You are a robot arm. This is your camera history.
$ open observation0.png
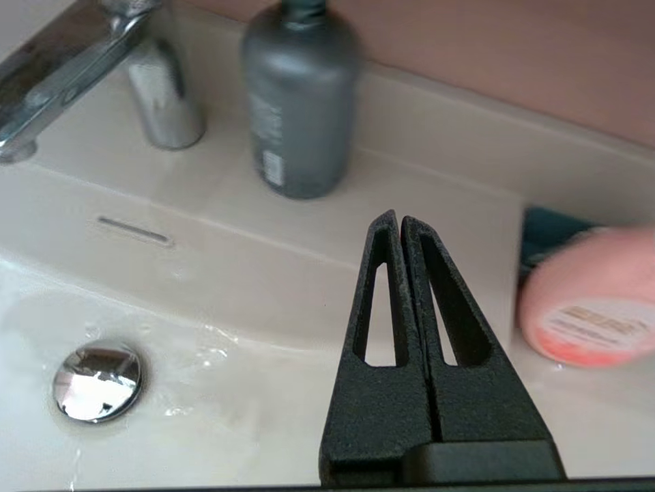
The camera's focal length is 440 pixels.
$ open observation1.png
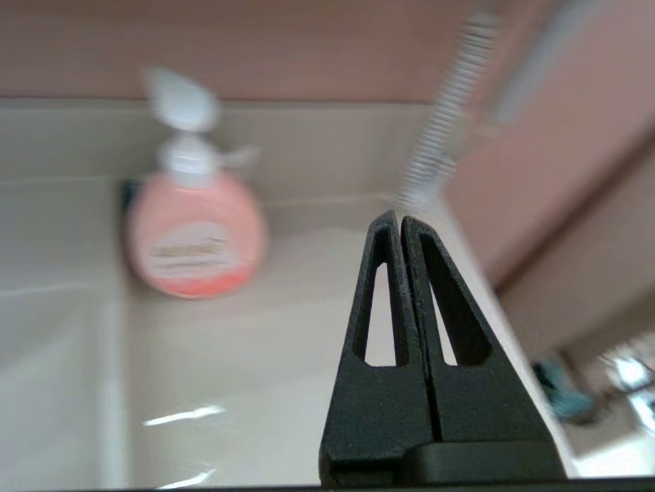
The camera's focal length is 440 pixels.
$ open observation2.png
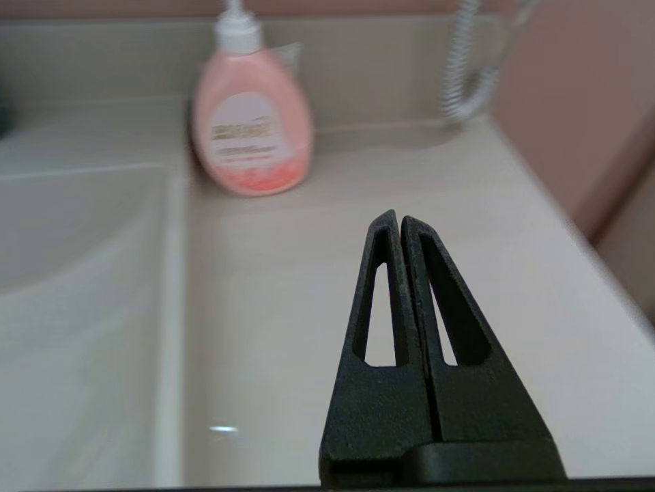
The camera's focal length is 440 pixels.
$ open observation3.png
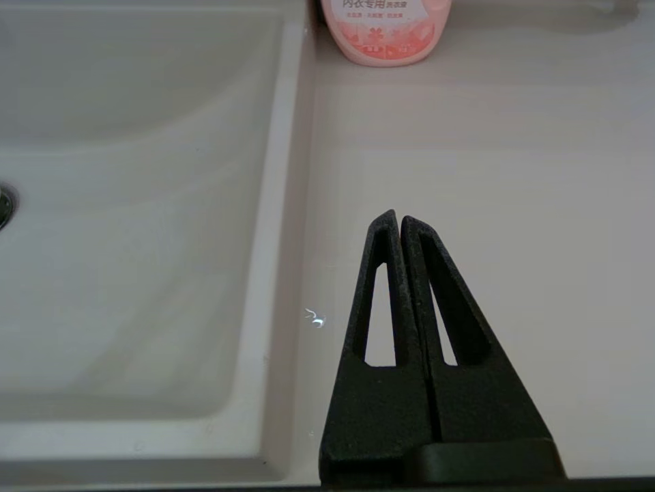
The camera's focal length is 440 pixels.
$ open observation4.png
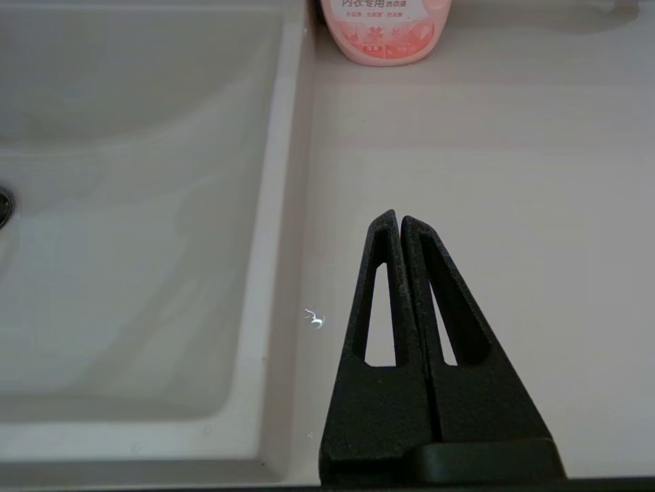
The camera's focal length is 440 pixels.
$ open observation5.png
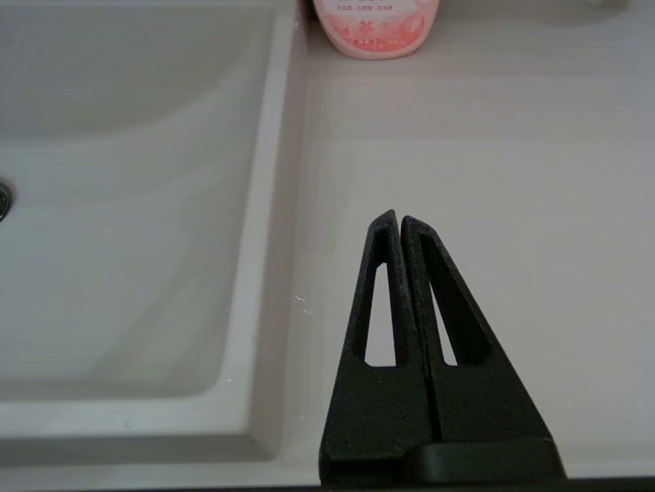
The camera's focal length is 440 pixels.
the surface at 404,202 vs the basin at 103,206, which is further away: basin at 103,206
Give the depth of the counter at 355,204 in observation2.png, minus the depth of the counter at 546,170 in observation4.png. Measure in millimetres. 140
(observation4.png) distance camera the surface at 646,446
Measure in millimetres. 222
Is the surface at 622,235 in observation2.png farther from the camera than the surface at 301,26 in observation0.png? yes
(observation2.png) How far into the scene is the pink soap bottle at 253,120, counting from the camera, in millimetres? 403
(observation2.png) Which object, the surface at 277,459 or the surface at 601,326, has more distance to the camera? surface at 601,326
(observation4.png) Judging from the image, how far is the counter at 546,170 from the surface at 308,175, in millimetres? 183
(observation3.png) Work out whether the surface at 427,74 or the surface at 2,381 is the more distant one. surface at 427,74
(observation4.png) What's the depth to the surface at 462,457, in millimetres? 62
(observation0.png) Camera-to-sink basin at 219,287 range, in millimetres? 378
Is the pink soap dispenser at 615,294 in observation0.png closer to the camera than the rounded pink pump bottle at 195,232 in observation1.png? yes
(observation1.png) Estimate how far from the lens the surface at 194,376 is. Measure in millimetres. 398
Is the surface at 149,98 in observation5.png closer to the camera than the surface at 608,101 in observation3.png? no
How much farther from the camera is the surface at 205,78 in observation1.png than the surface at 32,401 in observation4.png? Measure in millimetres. 81
